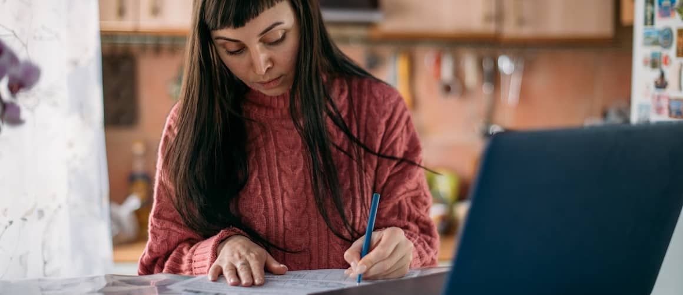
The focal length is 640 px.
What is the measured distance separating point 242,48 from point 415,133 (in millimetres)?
350

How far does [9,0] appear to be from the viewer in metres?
1.10

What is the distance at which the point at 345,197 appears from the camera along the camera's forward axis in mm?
1135

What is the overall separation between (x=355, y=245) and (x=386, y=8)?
5.65ft

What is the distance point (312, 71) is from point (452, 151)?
1891mm

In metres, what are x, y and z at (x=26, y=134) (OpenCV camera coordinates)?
(-0.57, -0.02, 1.17)

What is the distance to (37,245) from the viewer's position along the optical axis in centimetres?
120

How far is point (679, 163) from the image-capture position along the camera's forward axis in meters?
0.63

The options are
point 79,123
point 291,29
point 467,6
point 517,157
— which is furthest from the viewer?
point 467,6

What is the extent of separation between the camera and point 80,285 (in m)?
0.86

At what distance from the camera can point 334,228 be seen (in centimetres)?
113

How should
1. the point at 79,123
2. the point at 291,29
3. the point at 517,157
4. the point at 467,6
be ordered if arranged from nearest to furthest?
the point at 517,157 < the point at 291,29 < the point at 79,123 < the point at 467,6

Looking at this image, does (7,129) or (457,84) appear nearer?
(7,129)

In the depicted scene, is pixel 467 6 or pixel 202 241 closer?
pixel 202 241

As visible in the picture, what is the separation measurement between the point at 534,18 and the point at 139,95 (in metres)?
1.66

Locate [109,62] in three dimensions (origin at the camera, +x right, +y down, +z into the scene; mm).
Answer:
(-937, -344, 2586)

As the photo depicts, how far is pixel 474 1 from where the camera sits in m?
2.55

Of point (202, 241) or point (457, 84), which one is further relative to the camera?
point (457, 84)

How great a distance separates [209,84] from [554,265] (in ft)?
2.20

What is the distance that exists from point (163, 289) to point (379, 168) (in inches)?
18.2

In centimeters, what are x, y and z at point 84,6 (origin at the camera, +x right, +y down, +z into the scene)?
(-54, -30, 135)

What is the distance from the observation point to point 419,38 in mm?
2711

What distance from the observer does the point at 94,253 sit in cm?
139
